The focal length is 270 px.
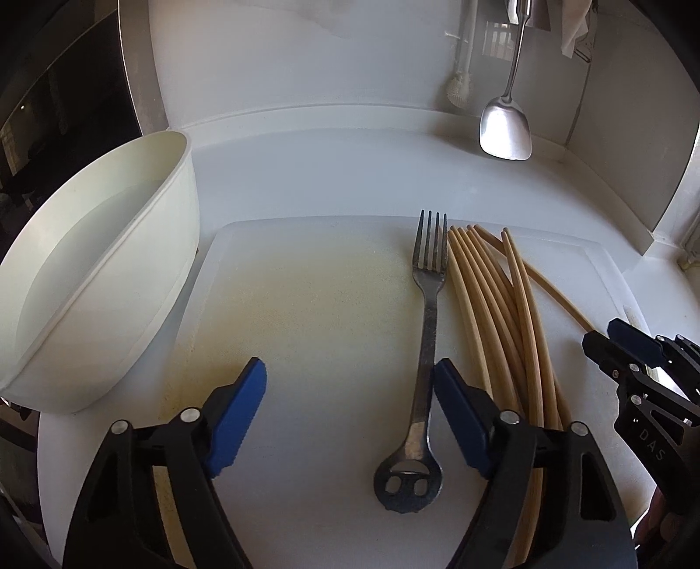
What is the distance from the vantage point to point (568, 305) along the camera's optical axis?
0.477 ft

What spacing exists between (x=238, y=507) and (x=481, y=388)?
0.414 feet

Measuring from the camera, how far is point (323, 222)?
0.190 meters

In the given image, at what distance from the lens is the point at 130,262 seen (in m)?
0.095

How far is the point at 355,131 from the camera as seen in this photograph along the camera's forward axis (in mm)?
341

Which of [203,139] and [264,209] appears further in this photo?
[203,139]

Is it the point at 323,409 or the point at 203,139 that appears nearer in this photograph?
the point at 323,409

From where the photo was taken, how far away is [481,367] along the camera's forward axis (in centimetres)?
11.8

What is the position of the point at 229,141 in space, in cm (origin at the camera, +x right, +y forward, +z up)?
(-18.5, 33.5, 23.1)

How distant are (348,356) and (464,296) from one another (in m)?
0.074

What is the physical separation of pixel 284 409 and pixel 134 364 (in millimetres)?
108

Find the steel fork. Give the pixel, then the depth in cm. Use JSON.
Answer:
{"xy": [429, 324], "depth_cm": 13.8}

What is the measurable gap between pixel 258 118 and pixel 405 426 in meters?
0.420

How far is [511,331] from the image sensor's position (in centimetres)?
12.8

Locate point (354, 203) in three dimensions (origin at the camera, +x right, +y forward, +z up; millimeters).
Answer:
(4, 219, 76)

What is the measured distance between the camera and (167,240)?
0.402ft

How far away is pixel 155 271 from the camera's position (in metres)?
0.117

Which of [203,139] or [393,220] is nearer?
[393,220]
